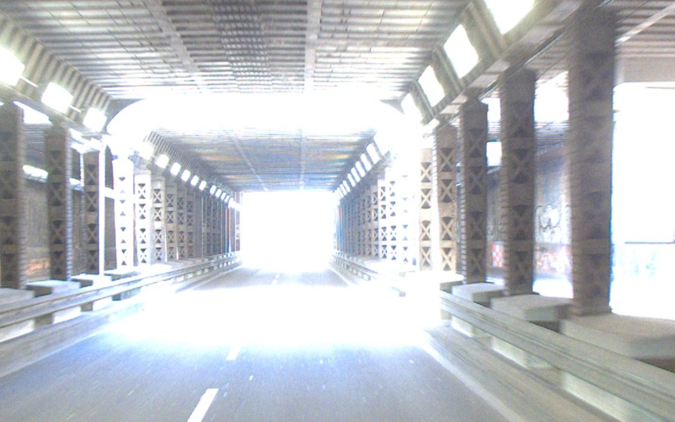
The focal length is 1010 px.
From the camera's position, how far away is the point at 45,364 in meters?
13.8

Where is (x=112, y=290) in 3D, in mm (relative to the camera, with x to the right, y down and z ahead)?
(-5068, 1718, 22748)

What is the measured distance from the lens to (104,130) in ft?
77.7

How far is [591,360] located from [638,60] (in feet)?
31.3

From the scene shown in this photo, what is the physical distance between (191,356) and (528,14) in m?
6.40

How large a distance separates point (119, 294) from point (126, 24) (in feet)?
29.6

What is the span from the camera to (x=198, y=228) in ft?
160

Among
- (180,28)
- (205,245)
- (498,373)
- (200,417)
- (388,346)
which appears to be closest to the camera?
(200,417)

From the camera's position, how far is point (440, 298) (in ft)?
59.6

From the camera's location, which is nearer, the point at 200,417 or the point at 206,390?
the point at 200,417

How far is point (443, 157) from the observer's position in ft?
67.6

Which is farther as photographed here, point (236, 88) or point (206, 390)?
point (236, 88)

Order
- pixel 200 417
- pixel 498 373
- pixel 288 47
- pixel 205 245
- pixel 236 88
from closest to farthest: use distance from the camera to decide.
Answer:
1. pixel 200 417
2. pixel 498 373
3. pixel 288 47
4. pixel 236 88
5. pixel 205 245

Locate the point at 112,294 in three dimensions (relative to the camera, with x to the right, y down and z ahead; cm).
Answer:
(-502, 176, 2248)

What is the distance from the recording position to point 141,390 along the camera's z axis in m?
11.0

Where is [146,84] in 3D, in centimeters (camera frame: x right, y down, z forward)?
(-405, -256, 2156)

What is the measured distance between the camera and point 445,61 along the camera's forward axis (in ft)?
58.7

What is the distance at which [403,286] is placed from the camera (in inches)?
938

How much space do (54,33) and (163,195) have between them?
19090 millimetres

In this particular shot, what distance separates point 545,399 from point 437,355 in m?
5.31

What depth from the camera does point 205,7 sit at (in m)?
14.7

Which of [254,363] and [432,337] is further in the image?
[432,337]

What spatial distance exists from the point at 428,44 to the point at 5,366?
8.77 m
